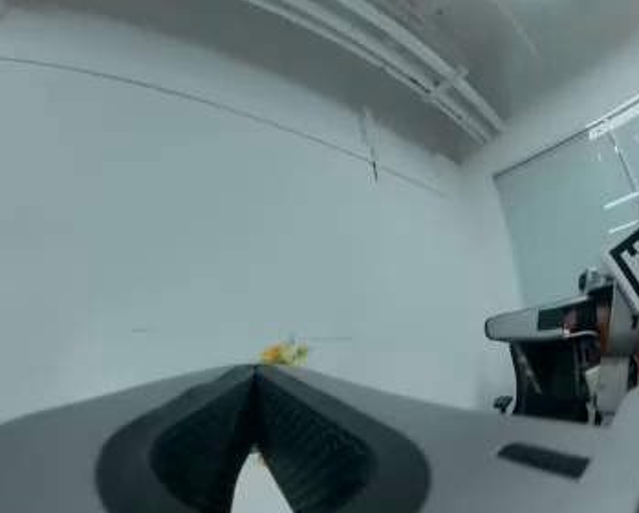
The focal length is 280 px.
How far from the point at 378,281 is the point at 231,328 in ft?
2.61

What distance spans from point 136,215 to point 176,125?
1.453 ft

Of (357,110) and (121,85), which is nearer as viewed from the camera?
(121,85)

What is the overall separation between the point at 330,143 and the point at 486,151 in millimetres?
1701

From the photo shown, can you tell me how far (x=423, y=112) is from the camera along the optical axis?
2.44 meters

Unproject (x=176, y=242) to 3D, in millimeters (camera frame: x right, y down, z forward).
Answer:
(-493, -43, 872)

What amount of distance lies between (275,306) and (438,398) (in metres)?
1.20

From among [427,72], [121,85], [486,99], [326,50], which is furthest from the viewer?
[486,99]

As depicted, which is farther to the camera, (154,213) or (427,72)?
(427,72)

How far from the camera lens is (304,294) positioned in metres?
1.15

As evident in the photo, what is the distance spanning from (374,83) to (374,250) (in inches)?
58.68

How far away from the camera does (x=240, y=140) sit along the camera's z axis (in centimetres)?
113.4

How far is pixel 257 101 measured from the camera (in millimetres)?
1251

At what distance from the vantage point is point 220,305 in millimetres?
926

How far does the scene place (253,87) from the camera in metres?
1.29

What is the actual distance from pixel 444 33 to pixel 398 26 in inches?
38.55

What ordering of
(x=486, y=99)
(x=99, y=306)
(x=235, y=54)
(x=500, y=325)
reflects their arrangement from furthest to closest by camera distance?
(x=486, y=99) → (x=235, y=54) → (x=99, y=306) → (x=500, y=325)

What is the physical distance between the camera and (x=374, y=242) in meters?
1.49

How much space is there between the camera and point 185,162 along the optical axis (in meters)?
0.95

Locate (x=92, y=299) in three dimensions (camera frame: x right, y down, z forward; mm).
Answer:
(-685, 150, 665)

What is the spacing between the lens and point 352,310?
128.9 centimetres

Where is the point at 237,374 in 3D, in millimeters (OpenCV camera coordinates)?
(-30, 46, 99)

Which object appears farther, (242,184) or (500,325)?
(242,184)
